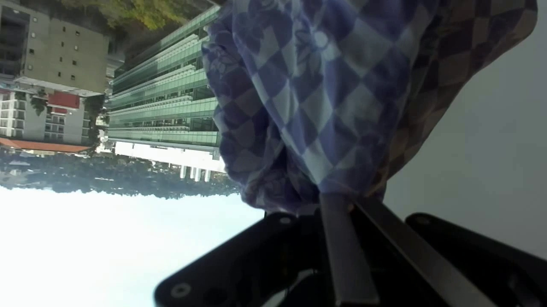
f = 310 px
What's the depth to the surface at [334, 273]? roughly 8.4 cm
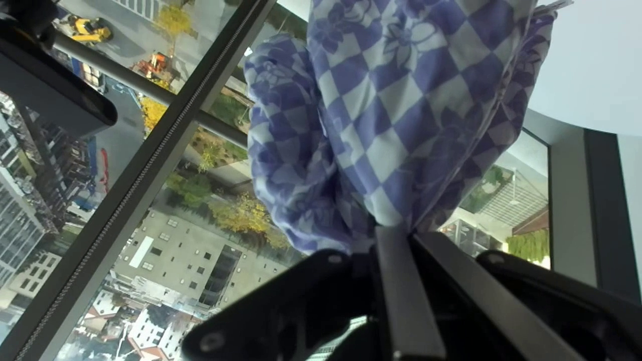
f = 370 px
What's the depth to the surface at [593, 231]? roughly 152.8 cm
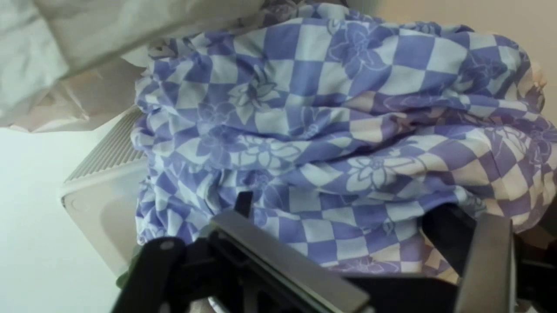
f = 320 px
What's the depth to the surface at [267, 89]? roughly 14.4 cm
